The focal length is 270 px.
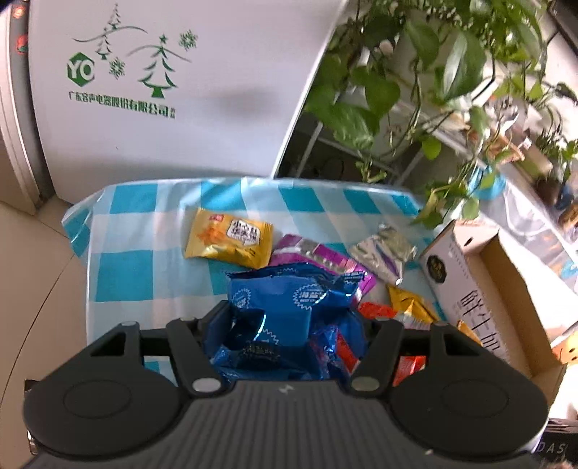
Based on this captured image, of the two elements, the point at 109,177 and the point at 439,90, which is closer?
the point at 439,90

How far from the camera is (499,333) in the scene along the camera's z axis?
0.219m

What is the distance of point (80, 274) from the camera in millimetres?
449

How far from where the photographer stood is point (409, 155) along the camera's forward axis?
0.582m

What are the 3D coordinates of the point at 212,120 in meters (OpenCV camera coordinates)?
(-0.093, -0.157, 0.310)

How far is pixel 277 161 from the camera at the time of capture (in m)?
0.350

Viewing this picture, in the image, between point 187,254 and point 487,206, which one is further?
point 487,206

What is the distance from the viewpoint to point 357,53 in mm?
313

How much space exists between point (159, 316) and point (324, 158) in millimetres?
734

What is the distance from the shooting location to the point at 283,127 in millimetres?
307

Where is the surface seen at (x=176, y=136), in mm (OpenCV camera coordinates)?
(-151, -149, 333)

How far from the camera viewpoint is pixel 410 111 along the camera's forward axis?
294 millimetres

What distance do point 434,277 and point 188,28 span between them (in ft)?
1.432

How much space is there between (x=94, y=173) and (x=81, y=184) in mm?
72

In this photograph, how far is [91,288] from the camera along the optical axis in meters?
0.193

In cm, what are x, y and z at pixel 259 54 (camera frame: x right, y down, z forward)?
(-2.9, -20.5, 23.9)

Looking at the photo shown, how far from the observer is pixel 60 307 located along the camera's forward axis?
1.290 feet

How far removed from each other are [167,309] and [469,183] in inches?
20.76

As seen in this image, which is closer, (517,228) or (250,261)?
(250,261)

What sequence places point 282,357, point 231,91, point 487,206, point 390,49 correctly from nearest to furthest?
point 282,357, point 231,91, point 390,49, point 487,206

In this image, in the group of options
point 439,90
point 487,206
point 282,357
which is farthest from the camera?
point 487,206

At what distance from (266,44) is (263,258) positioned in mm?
229
